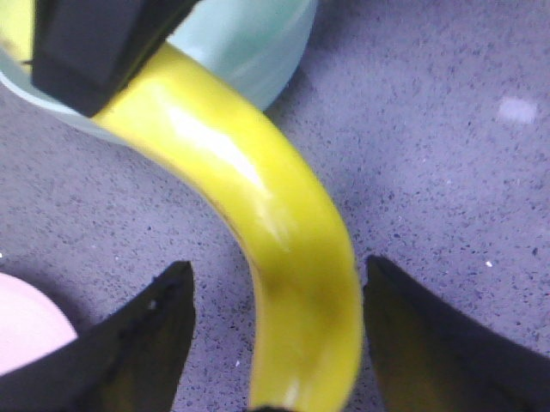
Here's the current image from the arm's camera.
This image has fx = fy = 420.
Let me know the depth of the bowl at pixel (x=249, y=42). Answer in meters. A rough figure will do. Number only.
0.31
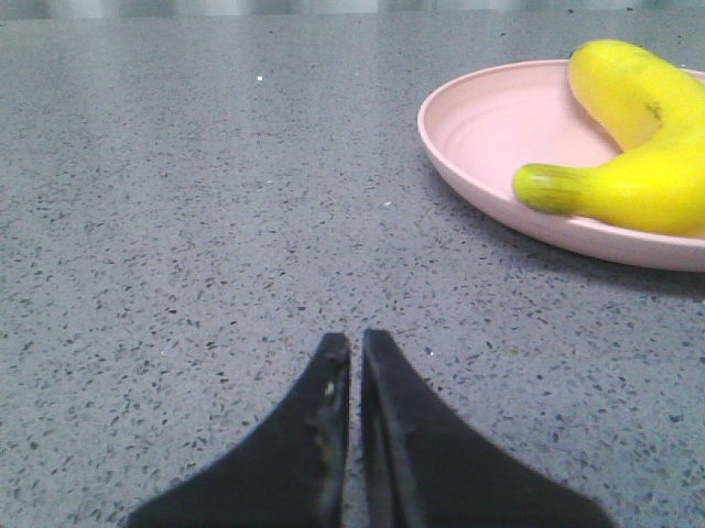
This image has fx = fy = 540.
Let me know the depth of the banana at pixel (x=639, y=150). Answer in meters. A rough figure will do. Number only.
0.21
